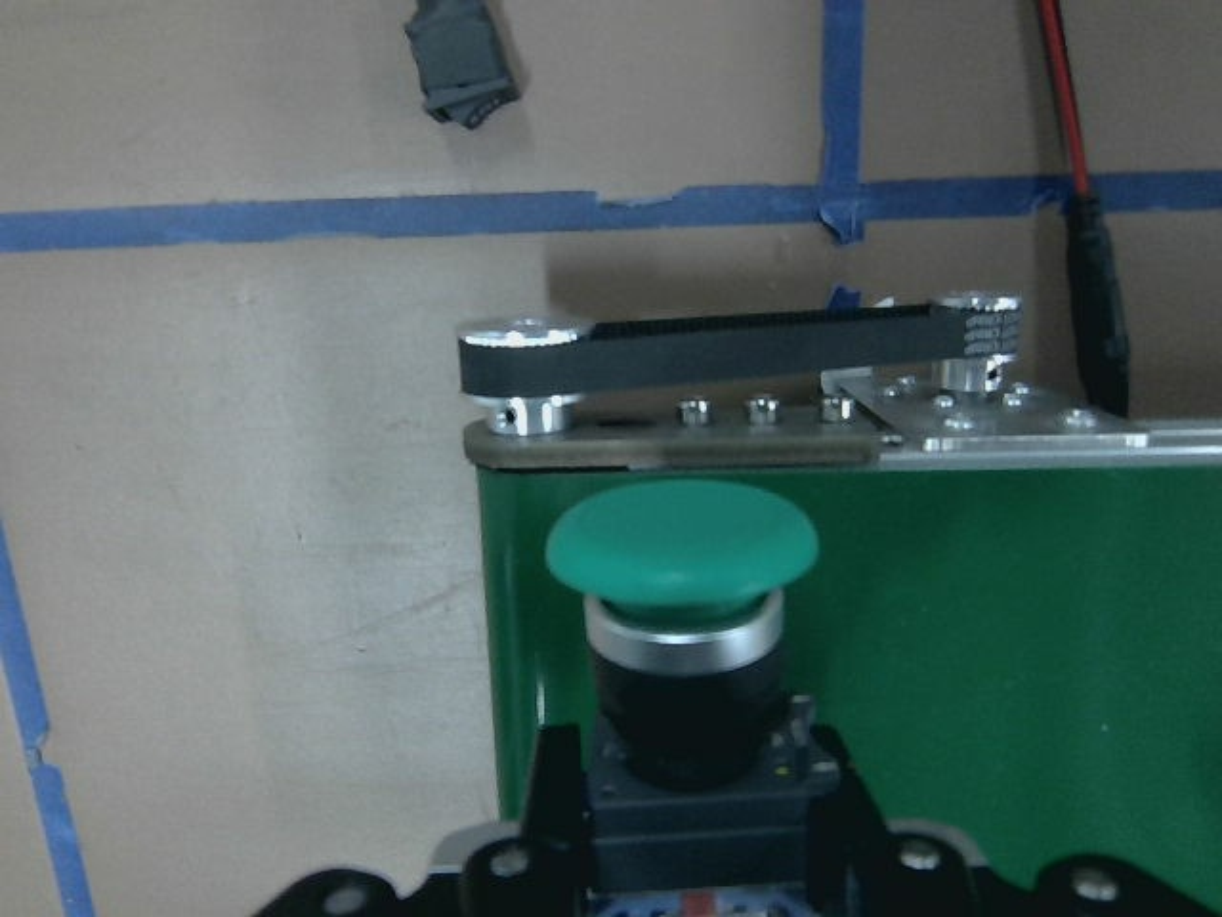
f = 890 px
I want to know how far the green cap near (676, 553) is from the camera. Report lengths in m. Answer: The green cap near (676, 553) sits about 0.132 m away.
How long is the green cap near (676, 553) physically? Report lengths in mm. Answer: Probably 42 mm.
